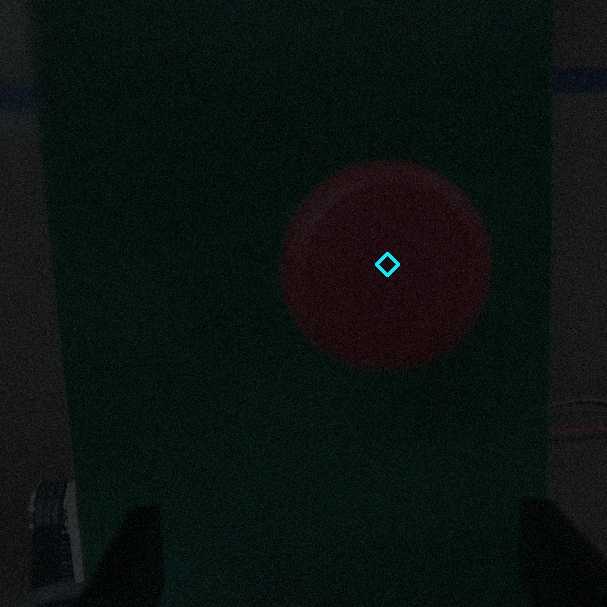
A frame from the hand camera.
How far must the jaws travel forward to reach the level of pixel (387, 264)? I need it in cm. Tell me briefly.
0.5 cm or so.
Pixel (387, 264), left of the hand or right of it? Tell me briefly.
I'm going with right.
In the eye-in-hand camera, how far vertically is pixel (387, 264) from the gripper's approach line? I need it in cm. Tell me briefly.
You need 6.8 cm up.
